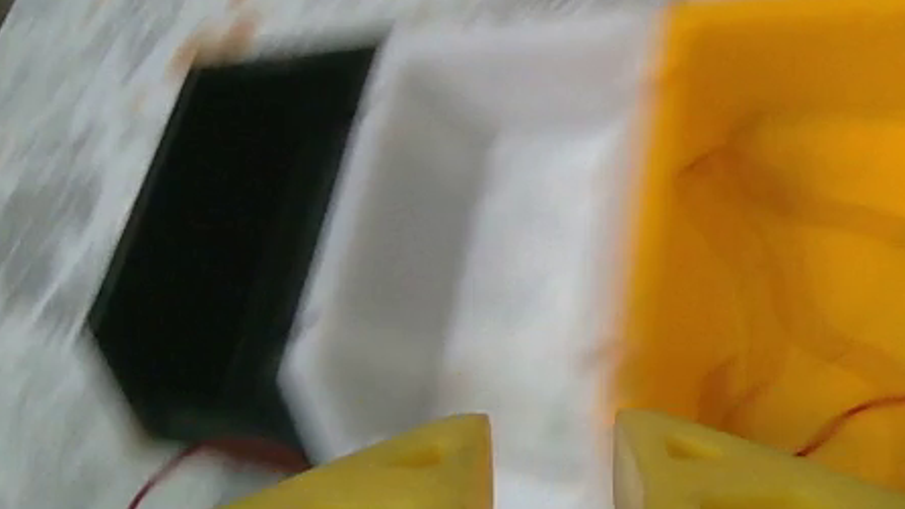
**Relative to the white container at <463, 295>, tell me if the orange bin at <869, 295> is right or left in the image.**
right

**Is advancing the gripper 20cm too little to take its fingertips up to the orange bin at <869, 295>? (Y/N)**
N

